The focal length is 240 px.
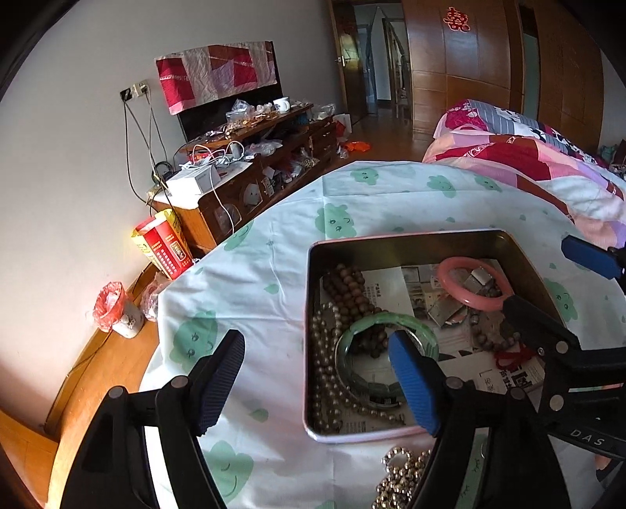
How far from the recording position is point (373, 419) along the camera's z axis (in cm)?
13.7

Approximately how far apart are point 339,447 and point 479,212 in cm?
32.1

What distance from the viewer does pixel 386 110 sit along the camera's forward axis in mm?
3662

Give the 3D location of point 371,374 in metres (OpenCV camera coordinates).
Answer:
(0.041, 0.078, 0.162)

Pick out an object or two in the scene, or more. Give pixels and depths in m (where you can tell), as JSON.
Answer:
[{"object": "gold bead chain", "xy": [402, 478]}, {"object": "pink bangle", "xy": [469, 302]}, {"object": "cluttered TV cabinet", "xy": [250, 172], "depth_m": 1.121}, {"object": "pearl string", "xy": [324, 376]}, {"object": "green bangle", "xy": [348, 333]}, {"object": "metal tin", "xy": [406, 243], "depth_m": 0.204}]

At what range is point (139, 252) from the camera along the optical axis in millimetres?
1101

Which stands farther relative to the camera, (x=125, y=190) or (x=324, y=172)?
(x=324, y=172)

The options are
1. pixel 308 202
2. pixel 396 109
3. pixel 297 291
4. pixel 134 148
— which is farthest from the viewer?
pixel 396 109

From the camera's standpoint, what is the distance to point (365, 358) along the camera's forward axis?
17.2 centimetres

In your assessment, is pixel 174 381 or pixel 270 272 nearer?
pixel 174 381

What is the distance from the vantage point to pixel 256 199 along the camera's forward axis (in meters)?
1.254

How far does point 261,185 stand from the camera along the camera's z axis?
1.268m

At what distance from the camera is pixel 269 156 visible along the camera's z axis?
1238 millimetres

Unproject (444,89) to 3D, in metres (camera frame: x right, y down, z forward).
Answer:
(1.473, -2.056, 1.870)

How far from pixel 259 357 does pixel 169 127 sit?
4.644 feet

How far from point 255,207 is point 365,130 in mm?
2290

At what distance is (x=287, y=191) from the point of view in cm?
145.0

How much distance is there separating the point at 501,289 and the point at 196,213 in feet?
3.589
